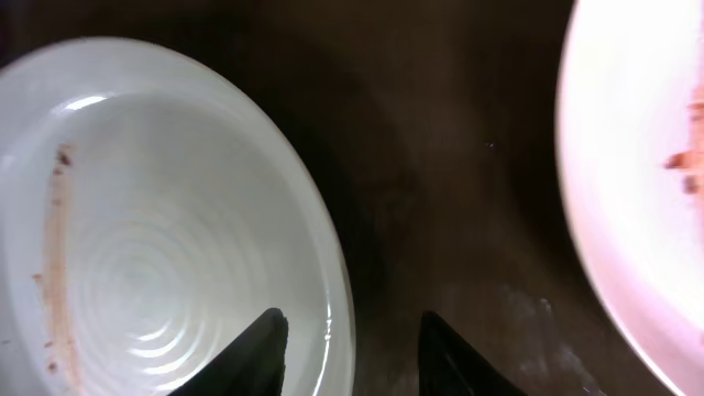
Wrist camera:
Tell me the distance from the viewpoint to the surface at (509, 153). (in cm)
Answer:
11.2 cm
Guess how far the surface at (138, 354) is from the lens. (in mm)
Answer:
145 mm
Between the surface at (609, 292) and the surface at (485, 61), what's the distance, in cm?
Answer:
7.5 cm
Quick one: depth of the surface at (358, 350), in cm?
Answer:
12.7 cm
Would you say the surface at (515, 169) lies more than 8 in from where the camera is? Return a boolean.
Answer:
false
